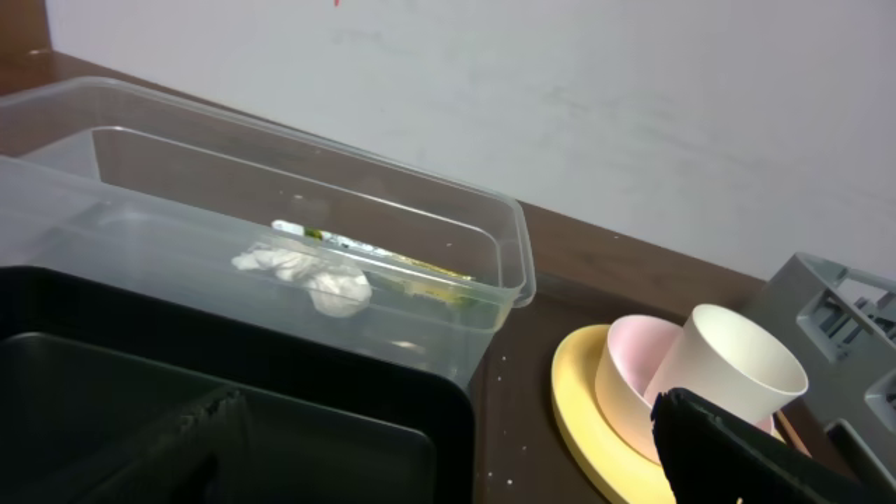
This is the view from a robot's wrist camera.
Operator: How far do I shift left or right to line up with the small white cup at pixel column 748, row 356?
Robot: About 20.7 cm right.
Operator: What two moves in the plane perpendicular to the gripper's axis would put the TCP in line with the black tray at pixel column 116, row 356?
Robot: Move the gripper 19.1 cm left and 9.5 cm down.
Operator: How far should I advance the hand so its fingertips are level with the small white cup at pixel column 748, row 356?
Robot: It's 17.9 cm.
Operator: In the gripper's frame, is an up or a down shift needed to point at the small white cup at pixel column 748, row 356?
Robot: The gripper should go down.
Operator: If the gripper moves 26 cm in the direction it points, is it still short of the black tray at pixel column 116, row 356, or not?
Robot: No.
